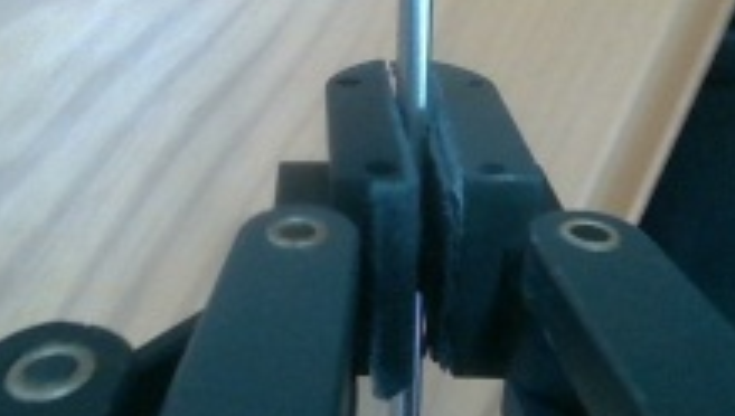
- nearer of the spot at pixel (122, 179) and the spot at pixel (337, 202): the spot at pixel (337, 202)
- nearer of the spot at pixel (458, 266) and the spot at pixel (196, 105): the spot at pixel (458, 266)
- farther of the spot at pixel (434, 377) and the spot at pixel (719, 58): the spot at pixel (719, 58)
